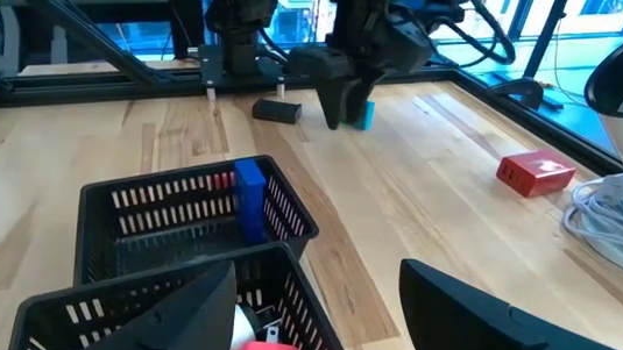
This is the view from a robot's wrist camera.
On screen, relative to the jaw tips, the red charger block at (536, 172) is higher.
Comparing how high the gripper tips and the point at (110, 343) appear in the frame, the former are higher.
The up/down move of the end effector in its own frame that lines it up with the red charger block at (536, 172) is 4 cm down.
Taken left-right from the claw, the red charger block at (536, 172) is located 24 cm to the right.
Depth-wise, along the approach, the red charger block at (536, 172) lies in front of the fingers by 27 cm.
